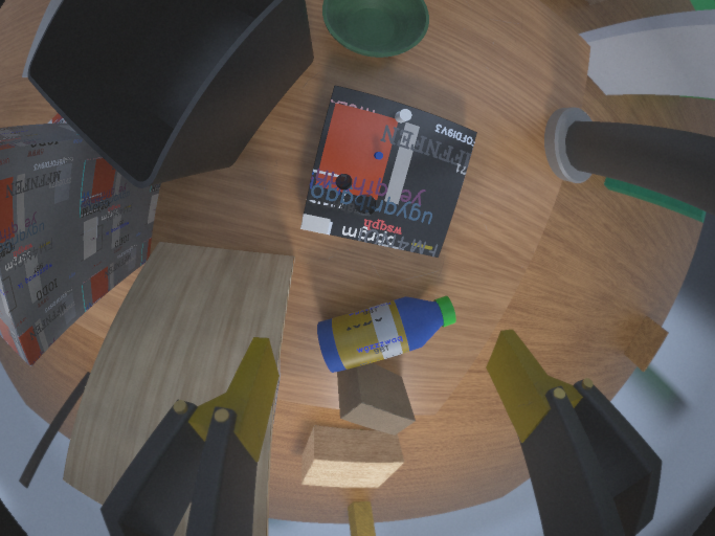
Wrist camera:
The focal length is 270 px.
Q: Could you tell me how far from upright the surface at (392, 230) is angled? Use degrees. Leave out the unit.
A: 90
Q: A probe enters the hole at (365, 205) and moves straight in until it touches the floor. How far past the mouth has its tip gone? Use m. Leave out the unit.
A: 0.009
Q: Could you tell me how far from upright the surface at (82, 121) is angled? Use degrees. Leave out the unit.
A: 1
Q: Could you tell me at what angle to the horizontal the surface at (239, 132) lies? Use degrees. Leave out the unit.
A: 90
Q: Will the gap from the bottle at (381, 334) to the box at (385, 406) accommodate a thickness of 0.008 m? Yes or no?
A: Yes.
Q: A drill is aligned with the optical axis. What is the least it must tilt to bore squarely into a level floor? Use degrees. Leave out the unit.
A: 25
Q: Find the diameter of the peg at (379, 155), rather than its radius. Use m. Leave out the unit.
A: 0.006
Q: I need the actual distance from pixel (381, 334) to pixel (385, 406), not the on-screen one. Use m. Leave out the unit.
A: 0.089
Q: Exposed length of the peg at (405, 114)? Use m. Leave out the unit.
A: 0.016
